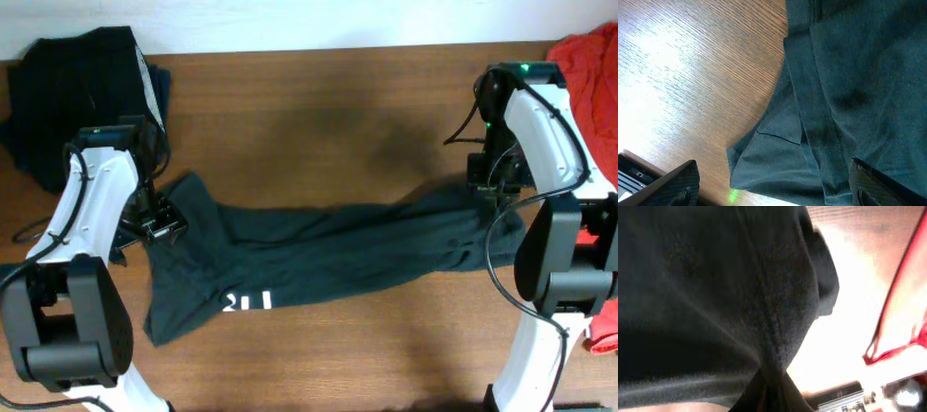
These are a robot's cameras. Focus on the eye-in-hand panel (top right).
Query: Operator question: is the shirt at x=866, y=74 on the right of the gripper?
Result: yes
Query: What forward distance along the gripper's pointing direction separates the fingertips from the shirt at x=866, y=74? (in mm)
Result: 66
